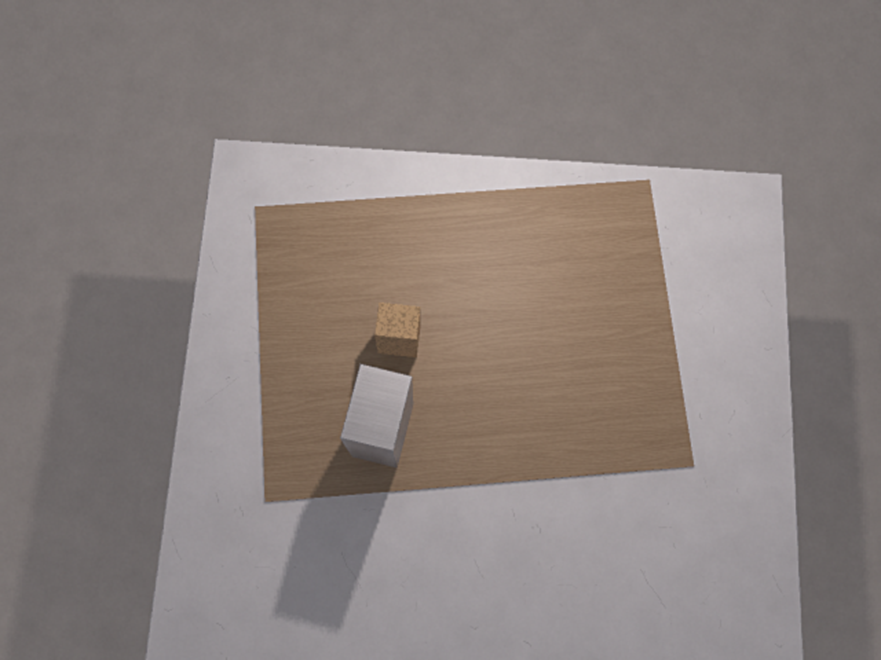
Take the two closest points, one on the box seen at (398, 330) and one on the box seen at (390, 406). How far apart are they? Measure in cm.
5.5 cm
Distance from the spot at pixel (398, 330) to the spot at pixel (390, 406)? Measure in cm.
13.7 cm
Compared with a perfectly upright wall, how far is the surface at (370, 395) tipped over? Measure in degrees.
90°
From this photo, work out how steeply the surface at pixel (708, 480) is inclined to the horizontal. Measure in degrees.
0°
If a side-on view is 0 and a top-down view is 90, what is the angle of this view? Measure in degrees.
75°
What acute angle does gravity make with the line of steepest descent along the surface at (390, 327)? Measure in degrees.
90°
